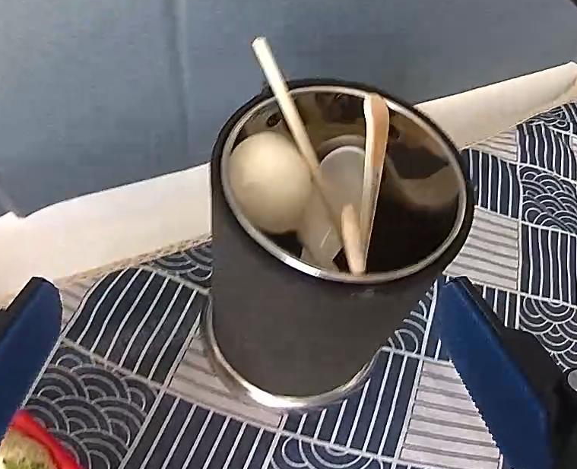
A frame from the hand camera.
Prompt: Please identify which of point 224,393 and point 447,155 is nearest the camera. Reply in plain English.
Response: Of point 447,155 and point 224,393, the one nearer the lens is point 447,155.

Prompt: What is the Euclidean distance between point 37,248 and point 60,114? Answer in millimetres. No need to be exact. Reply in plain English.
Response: Measured point to point, point 37,248 and point 60,114 are 114 mm apart.

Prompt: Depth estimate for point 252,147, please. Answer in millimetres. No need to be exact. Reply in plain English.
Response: Point 252,147 sits 196 mm from the camera.

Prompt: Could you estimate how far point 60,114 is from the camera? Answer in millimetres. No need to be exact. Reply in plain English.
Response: The estimated depth of point 60,114 from the camera is 262 mm.

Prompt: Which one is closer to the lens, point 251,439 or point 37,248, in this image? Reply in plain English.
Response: Measured from the camera, the closer of point 251,439 and point 37,248 is point 251,439.

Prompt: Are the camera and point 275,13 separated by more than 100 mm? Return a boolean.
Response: true

